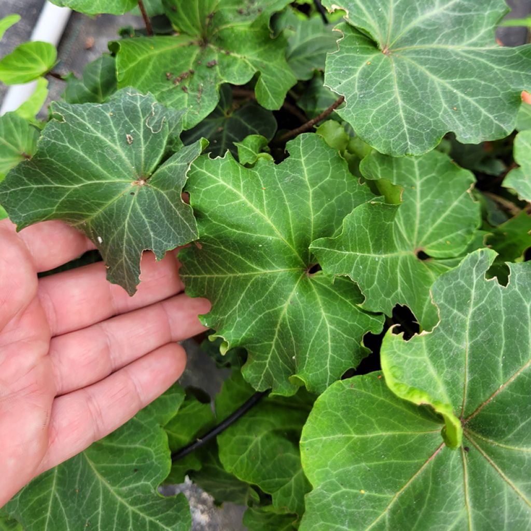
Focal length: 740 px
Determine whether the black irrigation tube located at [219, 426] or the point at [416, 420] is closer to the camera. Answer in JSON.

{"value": "point at [416, 420]"}

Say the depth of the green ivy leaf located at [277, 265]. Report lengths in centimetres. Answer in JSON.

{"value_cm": 33.5}

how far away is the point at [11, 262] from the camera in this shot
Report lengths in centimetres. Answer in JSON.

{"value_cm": 35.5}

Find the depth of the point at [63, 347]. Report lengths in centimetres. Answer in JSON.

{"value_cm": 37.9}

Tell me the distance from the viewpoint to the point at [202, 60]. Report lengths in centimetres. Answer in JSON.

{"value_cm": 36.0}

